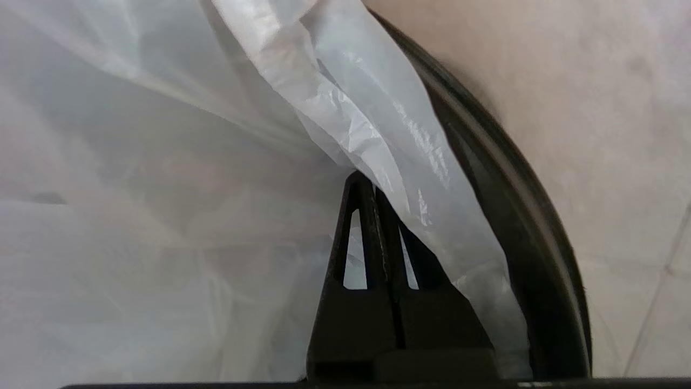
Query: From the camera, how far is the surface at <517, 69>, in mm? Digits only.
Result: 253
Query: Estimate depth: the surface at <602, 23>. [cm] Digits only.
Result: 22.0
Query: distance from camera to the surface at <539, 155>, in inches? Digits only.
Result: 10.7
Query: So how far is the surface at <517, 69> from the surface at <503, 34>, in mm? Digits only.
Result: 28
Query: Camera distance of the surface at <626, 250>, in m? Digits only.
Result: 0.275
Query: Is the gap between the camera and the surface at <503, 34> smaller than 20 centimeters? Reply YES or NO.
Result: NO
